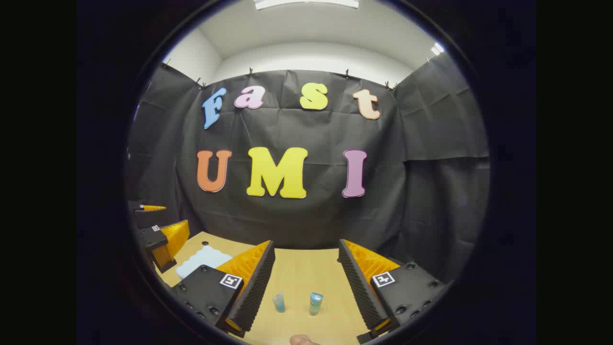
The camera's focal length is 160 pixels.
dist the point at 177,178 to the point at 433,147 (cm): 179
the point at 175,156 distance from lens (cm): 84
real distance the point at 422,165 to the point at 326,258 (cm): 95
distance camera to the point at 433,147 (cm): 73
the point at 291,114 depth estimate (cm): 86
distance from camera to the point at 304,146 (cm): 88
